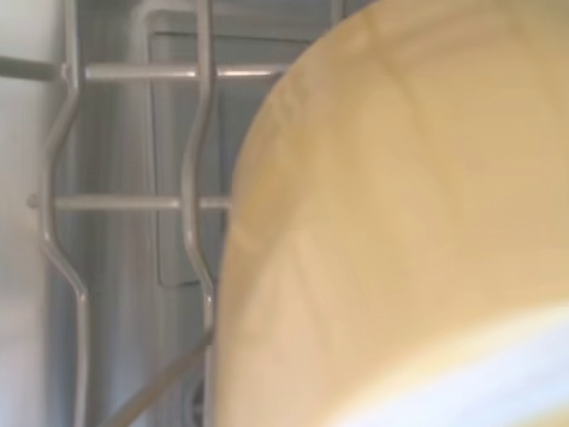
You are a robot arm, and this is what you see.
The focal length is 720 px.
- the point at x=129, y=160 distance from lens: 29 cm
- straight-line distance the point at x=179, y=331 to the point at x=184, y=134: 8 cm
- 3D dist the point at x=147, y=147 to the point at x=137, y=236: 4 cm
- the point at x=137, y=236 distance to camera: 29 cm
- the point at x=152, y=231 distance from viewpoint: 29 cm
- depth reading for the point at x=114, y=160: 29 cm
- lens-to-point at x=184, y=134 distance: 30 cm
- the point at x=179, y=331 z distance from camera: 30 cm
